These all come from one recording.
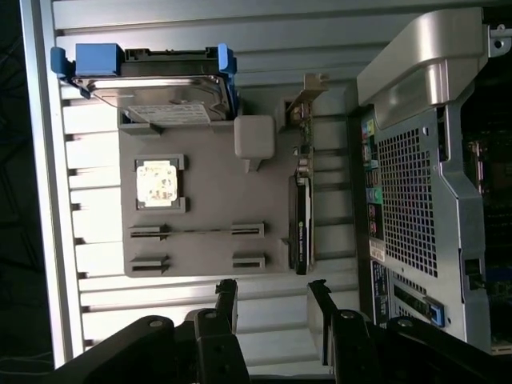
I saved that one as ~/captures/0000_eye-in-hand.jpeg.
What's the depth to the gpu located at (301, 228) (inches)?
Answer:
11.2 inches
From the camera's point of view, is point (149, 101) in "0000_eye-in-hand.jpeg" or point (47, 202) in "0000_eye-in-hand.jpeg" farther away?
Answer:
Point (47, 202) in "0000_eye-in-hand.jpeg"
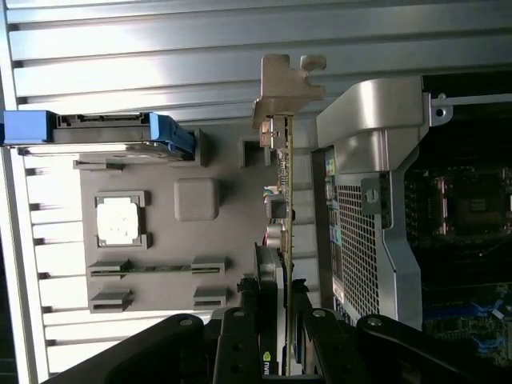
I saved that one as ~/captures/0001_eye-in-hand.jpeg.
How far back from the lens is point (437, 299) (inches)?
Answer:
13.7 inches
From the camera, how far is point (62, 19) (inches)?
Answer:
13.7 inches
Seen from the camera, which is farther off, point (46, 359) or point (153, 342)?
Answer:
Point (46, 359)
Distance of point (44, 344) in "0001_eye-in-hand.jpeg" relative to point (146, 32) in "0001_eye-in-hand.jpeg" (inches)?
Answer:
14.9 inches
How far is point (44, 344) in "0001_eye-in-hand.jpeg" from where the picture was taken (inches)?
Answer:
14.4 inches
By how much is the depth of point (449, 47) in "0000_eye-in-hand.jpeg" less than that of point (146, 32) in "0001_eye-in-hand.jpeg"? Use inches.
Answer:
6.1 inches
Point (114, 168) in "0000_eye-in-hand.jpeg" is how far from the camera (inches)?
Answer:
14.2 inches
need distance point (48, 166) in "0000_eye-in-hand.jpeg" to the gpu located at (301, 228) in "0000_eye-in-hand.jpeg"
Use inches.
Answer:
11.7 inches
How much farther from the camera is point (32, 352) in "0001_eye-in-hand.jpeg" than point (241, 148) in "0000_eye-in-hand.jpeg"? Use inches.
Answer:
5.8 inches
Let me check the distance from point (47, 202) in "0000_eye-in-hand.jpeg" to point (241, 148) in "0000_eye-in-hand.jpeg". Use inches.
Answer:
10.7 inches
